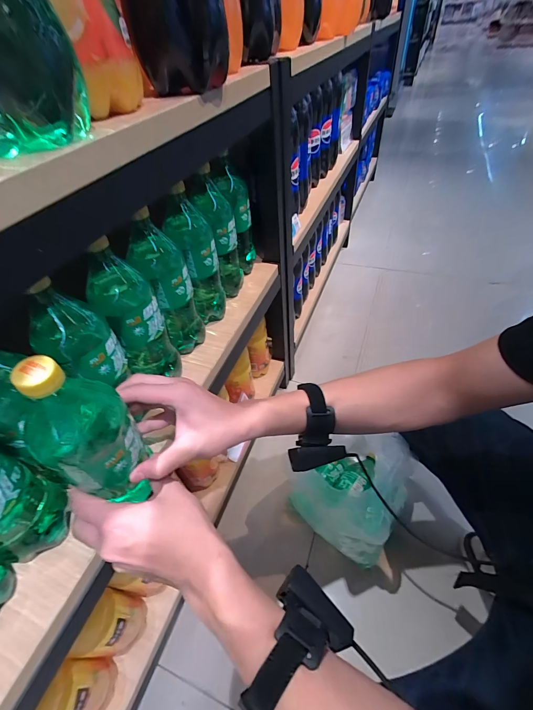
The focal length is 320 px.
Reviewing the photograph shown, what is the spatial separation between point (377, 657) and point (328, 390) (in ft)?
2.39

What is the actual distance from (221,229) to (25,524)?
48.9cm

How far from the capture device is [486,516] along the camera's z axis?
20.57 inches

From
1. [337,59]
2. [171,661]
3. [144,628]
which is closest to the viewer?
[144,628]

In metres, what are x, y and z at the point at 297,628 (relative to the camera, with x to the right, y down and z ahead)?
(0.025, 0.216, 0.249)

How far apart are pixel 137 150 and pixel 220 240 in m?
0.28

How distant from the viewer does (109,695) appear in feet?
1.70

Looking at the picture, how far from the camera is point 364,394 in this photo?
1.293 ft

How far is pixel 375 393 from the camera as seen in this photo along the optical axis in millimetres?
392

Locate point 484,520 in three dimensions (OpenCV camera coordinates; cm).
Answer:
(35.8, 27.1, 51.8)

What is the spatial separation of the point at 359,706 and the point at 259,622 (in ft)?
0.27

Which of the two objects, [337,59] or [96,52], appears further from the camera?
[337,59]

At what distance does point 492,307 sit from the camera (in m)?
1.43

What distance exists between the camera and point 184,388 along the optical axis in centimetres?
35.2

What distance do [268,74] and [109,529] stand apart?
0.64m

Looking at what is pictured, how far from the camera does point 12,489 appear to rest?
0.30 metres

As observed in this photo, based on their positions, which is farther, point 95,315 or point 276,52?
point 276,52

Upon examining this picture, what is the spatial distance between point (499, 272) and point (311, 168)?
1.08m

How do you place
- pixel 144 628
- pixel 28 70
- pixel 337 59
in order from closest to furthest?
1. pixel 28 70
2. pixel 144 628
3. pixel 337 59

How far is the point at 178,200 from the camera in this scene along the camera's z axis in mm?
470

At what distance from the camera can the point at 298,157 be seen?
790 millimetres

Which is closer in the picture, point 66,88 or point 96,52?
point 66,88

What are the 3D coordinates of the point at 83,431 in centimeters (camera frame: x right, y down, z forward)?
(-16.1, 6.7, 27.8)
